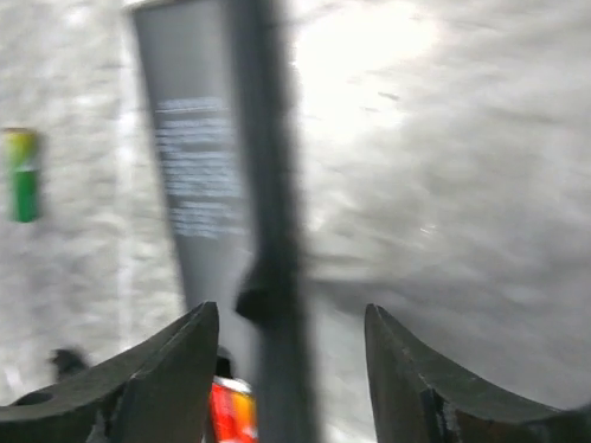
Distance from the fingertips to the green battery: 14.5 cm.
